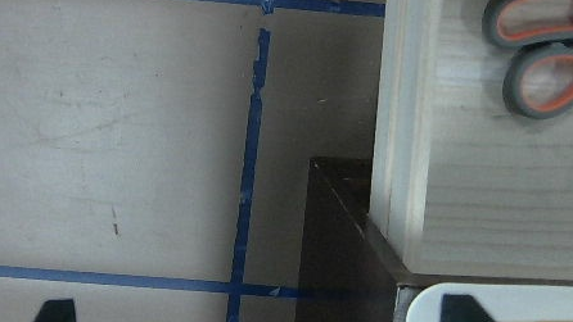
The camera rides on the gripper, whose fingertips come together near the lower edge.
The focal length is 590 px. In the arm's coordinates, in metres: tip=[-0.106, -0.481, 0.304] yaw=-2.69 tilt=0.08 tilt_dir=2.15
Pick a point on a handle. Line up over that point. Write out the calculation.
Handle: pixel (533, 13)
Going straight down, the gripper lands at: (219, 99)
Gap right in the image ≈ 0.178 m
Gap up in the image ≈ 0.071 m
Image right, in the arm's axes = (cos(yaw), sin(yaw)) = (cos(-2.69), sin(-2.69)) = (-0.900, -0.436)
Image up, in the arm's axes = (-sin(yaw), cos(yaw)) = (0.436, -0.900)
Move = gap right × image right + gap up × image up = 0.178 × (-0.900, -0.436) + 0.071 × (0.436, -0.900) = (-0.129, -0.142) m
Goal = tip + move = (-0.106, -0.481) + (-0.129, -0.142) = (-0.235, -0.623) m
Distance to move = √((-0.129)² + (-0.142)²) = 0.192 m
Lined up already (within 0.02 m)? 0.192 ≥ 0.02, so no
